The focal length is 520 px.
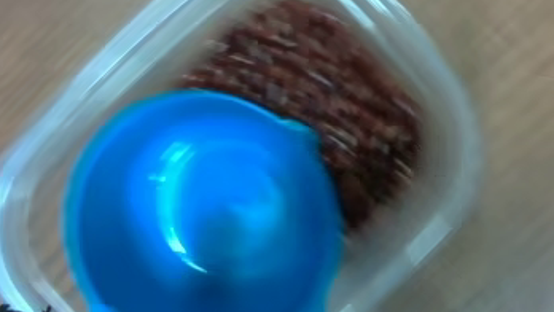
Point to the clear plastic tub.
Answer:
(438, 110)

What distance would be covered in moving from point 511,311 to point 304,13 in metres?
0.164

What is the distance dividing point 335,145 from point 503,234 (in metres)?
0.098

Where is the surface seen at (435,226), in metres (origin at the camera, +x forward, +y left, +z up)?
(0.232, -0.073, -0.032)

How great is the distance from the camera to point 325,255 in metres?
0.168

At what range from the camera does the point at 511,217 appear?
0.229 m

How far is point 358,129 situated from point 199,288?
0.084m

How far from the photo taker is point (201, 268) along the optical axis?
7.89 inches

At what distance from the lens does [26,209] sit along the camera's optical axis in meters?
0.182

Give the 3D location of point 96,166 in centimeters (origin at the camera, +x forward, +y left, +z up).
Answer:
(17.2, 5.9, -0.3)

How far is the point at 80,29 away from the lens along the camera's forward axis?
0.243 metres

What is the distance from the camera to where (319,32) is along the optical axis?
189 mm

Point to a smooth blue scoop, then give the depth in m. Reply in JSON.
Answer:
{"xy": [204, 230], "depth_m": 0.201}

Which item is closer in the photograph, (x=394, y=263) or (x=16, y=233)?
(x=16, y=233)

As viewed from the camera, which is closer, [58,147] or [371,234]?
[58,147]

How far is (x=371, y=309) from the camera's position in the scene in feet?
0.783

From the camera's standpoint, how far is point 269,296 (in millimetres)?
186

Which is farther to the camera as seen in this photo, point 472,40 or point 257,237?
point 472,40

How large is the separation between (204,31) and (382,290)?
0.464 ft
